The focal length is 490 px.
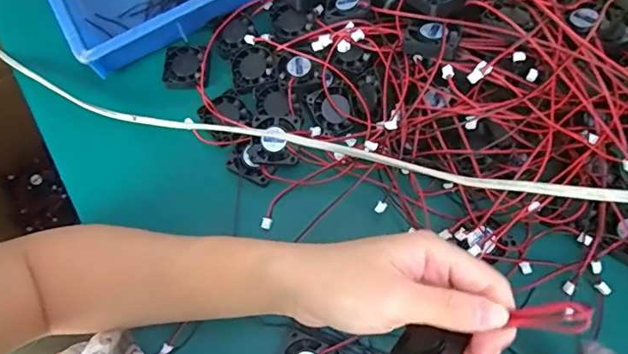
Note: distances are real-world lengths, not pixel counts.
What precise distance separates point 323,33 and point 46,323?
0.308 m

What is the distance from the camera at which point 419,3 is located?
389mm

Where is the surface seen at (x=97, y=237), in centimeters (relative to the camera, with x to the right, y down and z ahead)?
(-14.9, 4.1, 33.7)

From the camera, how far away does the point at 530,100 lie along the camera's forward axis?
35.1 cm

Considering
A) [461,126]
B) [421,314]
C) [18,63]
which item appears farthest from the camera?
[18,63]

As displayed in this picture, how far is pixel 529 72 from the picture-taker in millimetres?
365

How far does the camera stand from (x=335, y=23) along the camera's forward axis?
0.411 meters

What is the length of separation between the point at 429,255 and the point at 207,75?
0.893 feet

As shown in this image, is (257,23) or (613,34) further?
(257,23)

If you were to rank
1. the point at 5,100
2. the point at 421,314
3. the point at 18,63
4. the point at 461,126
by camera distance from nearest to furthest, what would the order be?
1. the point at 421,314
2. the point at 461,126
3. the point at 18,63
4. the point at 5,100

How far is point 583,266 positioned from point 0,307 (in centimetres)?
39.9

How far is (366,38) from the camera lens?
401 millimetres

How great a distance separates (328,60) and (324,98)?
0.104 feet

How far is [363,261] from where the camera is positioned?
0.871ft

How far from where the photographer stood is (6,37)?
479 mm

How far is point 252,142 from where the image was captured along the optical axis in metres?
0.406

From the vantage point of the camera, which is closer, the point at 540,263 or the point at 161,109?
the point at 540,263

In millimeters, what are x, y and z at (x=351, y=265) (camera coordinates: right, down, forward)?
(20, 46, 267)

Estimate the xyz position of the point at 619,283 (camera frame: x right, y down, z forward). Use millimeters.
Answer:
(226, 78, 381)

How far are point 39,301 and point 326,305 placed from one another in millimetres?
203

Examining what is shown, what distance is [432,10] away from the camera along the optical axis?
0.377m

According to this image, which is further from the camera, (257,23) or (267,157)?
(257,23)

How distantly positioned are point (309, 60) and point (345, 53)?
34 millimetres
